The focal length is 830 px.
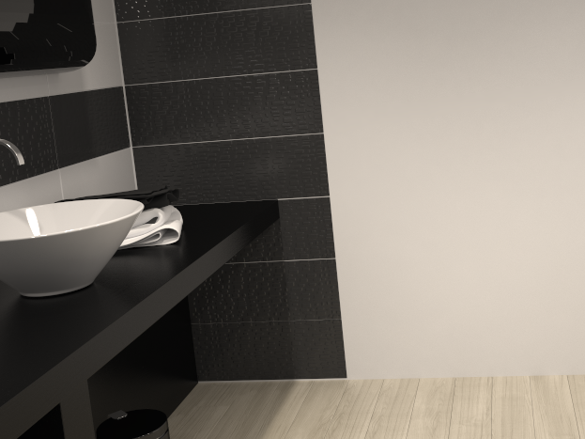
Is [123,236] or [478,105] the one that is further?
[478,105]

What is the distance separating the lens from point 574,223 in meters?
3.44

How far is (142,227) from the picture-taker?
9.99 feet

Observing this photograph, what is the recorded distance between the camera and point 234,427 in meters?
3.49

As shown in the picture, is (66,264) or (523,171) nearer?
(66,264)

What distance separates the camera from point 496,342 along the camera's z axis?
3.63m

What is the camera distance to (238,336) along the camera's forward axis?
3.91 m

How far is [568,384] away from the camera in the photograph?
11.4 ft

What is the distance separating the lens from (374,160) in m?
3.58

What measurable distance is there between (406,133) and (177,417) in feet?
5.07

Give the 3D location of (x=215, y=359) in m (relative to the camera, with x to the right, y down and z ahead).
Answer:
(-0.35, 0.64, 3.96)

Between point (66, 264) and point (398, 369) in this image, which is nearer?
point (66, 264)

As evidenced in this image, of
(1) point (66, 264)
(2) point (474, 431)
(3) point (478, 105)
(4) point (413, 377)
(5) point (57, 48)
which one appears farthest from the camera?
(4) point (413, 377)

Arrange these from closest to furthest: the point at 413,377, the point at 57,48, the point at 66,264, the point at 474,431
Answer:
the point at 66,264
the point at 57,48
the point at 474,431
the point at 413,377

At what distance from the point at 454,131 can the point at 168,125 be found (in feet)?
4.19

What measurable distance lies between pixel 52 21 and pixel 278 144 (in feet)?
3.99

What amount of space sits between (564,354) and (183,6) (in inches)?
88.4

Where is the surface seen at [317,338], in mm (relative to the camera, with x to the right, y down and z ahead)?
(117, 536, 3818)

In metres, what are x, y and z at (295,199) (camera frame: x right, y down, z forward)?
(0.01, -0.09, 3.70)

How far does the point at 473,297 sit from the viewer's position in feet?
11.8

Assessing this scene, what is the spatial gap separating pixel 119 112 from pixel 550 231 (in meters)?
1.95

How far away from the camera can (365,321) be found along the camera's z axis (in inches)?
148

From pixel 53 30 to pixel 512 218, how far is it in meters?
1.96
